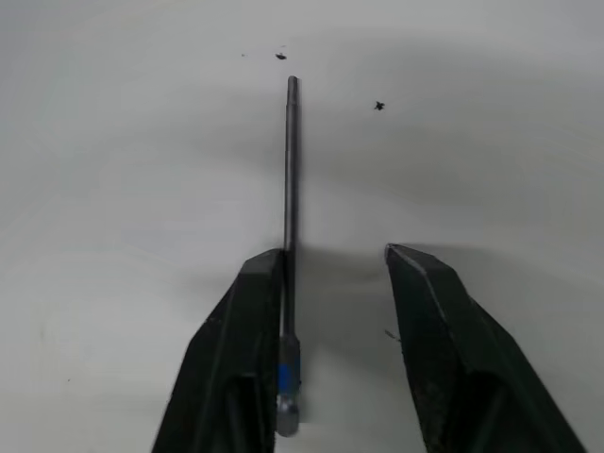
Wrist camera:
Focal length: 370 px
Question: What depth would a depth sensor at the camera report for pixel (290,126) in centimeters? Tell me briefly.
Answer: Estimated at 10.9 cm.

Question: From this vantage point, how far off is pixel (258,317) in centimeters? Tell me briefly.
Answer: Close to 6.7 cm.

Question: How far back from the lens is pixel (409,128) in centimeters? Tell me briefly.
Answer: Somewhere near 10.9 cm.

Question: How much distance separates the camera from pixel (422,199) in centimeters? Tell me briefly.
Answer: It's 10.8 cm away.

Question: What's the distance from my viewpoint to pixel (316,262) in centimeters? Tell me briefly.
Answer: That's 10.8 cm.

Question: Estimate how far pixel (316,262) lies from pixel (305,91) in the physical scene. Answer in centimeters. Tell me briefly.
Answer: It's about 5.1 cm.

